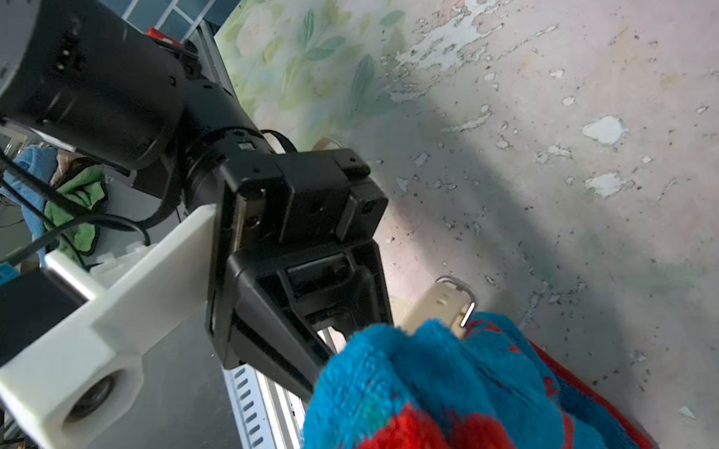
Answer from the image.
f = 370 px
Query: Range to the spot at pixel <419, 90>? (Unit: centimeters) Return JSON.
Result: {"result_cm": 35.0}
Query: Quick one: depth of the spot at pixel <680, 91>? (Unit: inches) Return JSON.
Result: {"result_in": 9.9}
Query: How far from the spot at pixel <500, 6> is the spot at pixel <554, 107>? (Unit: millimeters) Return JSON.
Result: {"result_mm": 103}
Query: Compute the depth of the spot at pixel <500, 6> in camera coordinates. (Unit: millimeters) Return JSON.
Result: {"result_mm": 332}
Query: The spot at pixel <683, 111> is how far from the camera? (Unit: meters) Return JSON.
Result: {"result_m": 0.247}
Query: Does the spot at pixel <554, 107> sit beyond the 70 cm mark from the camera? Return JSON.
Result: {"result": false}
